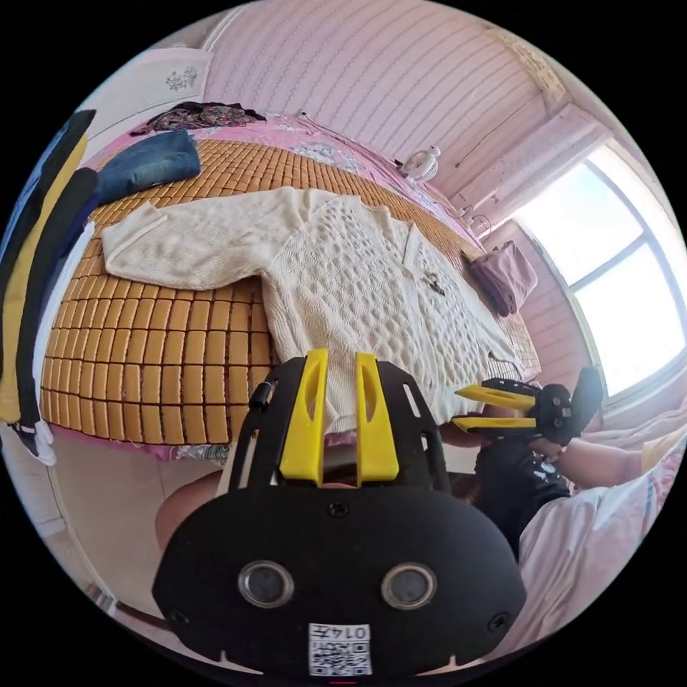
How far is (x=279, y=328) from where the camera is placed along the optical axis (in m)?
0.216

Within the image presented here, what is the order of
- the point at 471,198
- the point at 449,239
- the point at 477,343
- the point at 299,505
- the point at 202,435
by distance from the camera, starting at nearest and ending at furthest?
the point at 299,505, the point at 202,435, the point at 477,343, the point at 449,239, the point at 471,198

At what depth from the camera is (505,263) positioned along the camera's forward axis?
584mm

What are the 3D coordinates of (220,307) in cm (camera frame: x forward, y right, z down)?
(20.1, -14.3, -5.0)

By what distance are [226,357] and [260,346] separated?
0.125 feet

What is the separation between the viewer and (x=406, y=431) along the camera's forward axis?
7.3 centimetres

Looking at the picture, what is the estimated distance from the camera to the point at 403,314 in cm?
32.2

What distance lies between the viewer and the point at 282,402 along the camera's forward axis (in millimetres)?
84

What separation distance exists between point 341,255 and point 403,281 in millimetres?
132

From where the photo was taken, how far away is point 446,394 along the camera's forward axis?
31.4 centimetres

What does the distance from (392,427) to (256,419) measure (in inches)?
2.17

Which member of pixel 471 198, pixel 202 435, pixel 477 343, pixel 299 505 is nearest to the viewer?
pixel 299 505

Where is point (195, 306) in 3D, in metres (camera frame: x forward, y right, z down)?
(0.187, -0.169, -0.050)

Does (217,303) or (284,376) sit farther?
(217,303)

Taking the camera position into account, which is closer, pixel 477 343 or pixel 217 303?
pixel 217 303

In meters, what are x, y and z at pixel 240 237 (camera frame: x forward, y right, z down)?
(0.232, -0.147, -0.157)

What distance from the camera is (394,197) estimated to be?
64.2 centimetres

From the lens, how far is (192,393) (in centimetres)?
16.0

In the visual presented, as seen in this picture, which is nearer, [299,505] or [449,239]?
[299,505]

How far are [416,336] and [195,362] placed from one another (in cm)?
30.7

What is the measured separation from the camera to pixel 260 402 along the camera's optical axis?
81 mm

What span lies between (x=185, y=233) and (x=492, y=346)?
0.723 metres

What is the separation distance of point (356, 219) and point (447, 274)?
0.976 ft
